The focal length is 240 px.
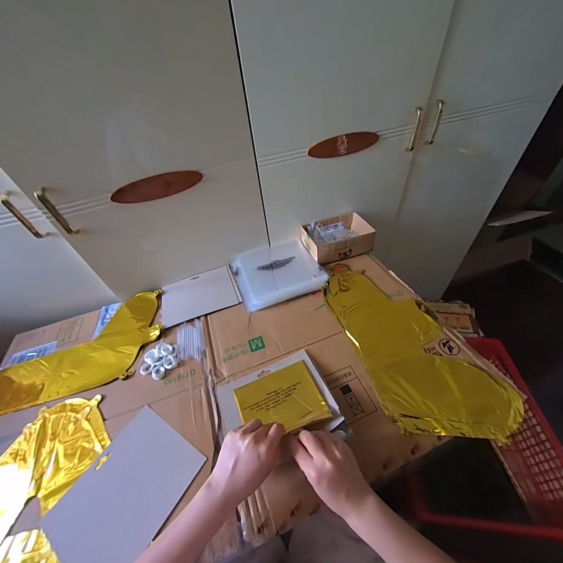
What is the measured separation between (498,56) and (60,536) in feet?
6.09

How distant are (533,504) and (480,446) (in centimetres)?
26.0

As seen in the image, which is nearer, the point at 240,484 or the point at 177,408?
the point at 240,484

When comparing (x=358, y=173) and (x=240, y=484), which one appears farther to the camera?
(x=358, y=173)

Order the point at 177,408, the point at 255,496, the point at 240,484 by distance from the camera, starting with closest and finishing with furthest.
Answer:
the point at 240,484
the point at 255,496
the point at 177,408

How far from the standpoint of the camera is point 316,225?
0.75 metres

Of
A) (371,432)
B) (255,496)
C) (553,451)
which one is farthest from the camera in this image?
(553,451)

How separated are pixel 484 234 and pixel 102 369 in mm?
1560

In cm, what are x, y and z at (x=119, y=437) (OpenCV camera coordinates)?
(-29.4, 28.3, 44.3)

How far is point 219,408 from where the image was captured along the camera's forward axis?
1.511ft

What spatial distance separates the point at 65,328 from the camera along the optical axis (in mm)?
642

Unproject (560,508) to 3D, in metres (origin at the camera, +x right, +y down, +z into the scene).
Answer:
(0.673, 0.549, 0.589)

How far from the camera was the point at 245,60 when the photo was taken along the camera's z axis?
60.1 cm

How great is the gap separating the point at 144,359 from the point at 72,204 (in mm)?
370

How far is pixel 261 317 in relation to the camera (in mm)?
602

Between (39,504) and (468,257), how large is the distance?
5.344 ft

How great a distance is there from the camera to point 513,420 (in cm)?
40.6

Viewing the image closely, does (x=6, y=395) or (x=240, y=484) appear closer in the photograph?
(x=240, y=484)

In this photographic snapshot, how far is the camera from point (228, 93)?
0.59m

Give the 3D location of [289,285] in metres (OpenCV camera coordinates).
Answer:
(0.022, 0.011, 0.650)

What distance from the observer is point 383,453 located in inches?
15.54

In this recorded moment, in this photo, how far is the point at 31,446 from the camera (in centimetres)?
44.0

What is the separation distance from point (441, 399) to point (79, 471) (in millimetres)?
639
